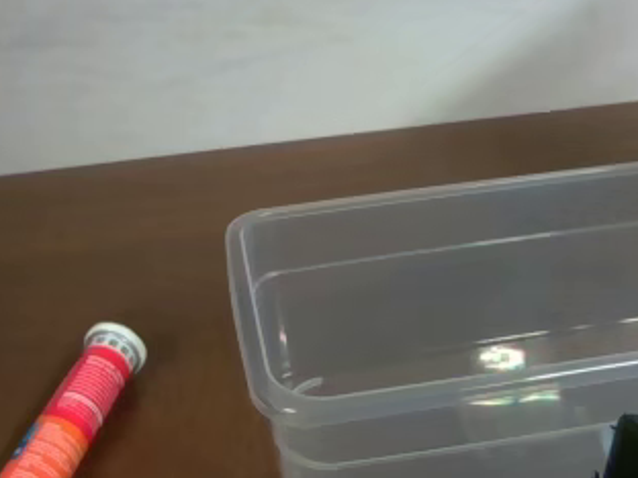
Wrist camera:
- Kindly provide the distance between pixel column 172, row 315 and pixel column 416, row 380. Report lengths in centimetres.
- Roughly 15.5 centimetres.
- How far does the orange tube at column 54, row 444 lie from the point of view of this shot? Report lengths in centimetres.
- I'd say 29.2 centimetres.
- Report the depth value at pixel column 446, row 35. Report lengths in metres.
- Around 0.625 metres.
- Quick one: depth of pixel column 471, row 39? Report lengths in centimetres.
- Its depth is about 63.3 centimetres.
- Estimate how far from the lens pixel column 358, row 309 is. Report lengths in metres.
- It's roughly 0.348 metres from the lens.
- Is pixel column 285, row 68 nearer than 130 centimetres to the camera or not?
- Yes
